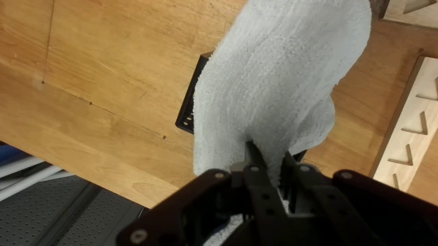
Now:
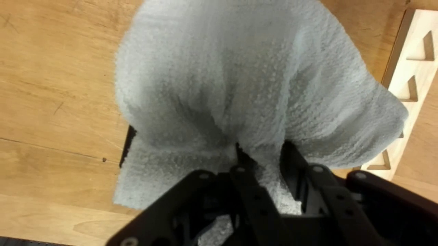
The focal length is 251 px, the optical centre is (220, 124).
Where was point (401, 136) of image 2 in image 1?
[411, 164]
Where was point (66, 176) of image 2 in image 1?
[137, 144]
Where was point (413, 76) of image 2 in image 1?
[423, 112]
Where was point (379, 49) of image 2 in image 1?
[393, 85]
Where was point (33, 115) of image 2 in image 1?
[127, 97]
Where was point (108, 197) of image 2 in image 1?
[160, 167]
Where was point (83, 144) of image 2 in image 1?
[153, 123]
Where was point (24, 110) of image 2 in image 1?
[122, 93]
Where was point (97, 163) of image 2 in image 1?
[159, 138]
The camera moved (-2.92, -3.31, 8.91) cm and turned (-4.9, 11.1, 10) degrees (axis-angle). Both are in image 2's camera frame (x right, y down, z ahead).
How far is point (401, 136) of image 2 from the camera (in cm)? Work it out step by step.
Match in image 1: (411, 164)
Lens distortion: small
Corrected for the turn = (411, 164) rotated by (4.9, -11.1, -10) degrees = (345, 113)
Shift in x = 345 - 401 = -56 px
Pixels from centre = 345 - 220 = 125 px
Depth = (focal length * move right - pixels from centre * move ahead) / shift = (251 * (-2.92) - 125 * 8.91) / (-56) = (-732.92 - 1113.75) / (-56) = -1846.67 / (-56) = 33.0 cm
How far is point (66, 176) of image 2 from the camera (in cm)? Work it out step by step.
Match in image 1: (137, 144)
Lens distortion: small
Corrected for the turn = (137, 144) rotated by (4.9, -11.1, -10) degrees = (83, 143)
Shift in y = 143 - 176 = -33 px
Pixels from centre = 143 - 124 = 19 px
Depth = (focal length * move down - pixels from centre * move ahead) / shift = (251 * (-3.31) - 19 * 8.91) / (-33) = (-830.81 - 169.29) / (-33) = -1000.1 / (-33) = 30.3 cm
